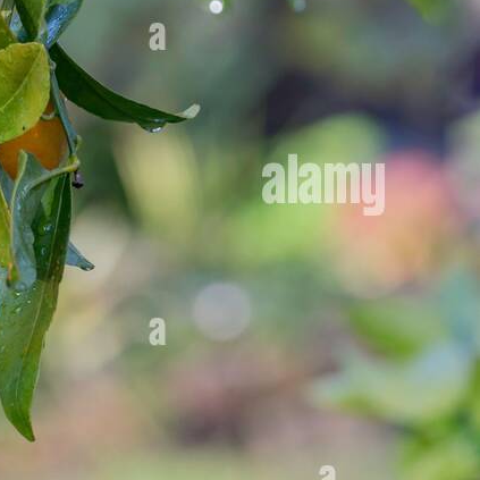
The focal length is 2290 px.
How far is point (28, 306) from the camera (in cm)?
70.7
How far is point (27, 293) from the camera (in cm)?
70.7
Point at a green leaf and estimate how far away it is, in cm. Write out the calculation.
Location: (27, 310)
Edges: (6, 413), (59, 177)
Size in pixels = sqrt((59 - 6)^2 + (413 - 177)^2) = 242 px
Real size: about 7.5 cm
Depth = focal length * real size / size in pixels = 2290 * 7.5 / 242 = 71.0 cm
